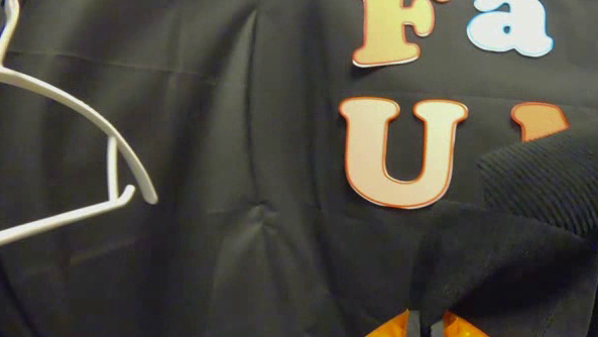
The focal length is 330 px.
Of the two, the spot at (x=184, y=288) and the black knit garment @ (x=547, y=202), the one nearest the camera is the black knit garment @ (x=547, y=202).
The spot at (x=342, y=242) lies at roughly 929 mm from the camera.
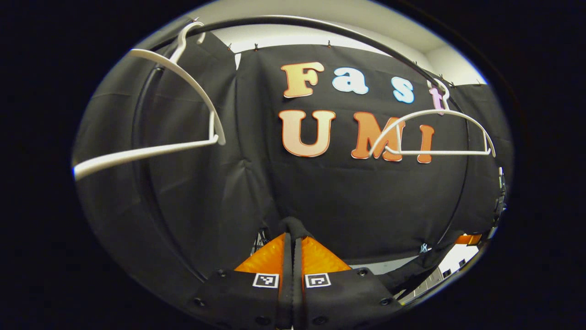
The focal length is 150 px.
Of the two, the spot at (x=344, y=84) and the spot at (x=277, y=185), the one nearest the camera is the spot at (x=344, y=84).
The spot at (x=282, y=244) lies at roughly 116 mm from the camera.
